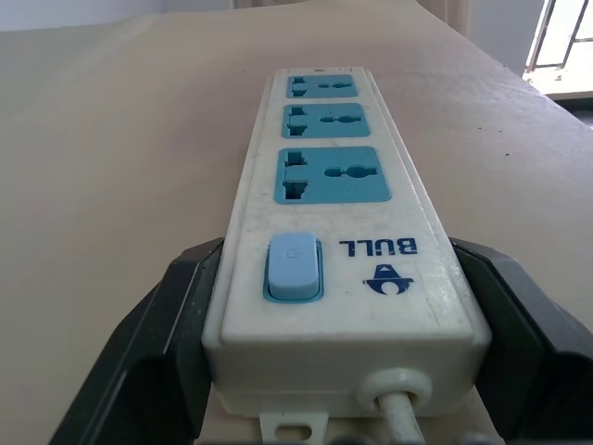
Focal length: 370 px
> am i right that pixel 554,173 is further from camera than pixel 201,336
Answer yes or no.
yes
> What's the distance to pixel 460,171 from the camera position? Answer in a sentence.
Pixel 460,171 is at a depth of 17.0 cm.
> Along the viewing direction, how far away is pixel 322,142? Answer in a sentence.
The camera is separated from pixel 322,142 by 13.3 cm.
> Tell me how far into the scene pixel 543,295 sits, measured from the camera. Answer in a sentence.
The camera is separated from pixel 543,295 by 6.7 cm.
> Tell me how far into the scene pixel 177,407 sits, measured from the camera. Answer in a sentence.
The camera's distance to pixel 177,407 comes out to 6.5 cm.
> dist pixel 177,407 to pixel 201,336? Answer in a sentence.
Measured point to point, pixel 177,407 and pixel 201,336 are 1.3 cm apart.
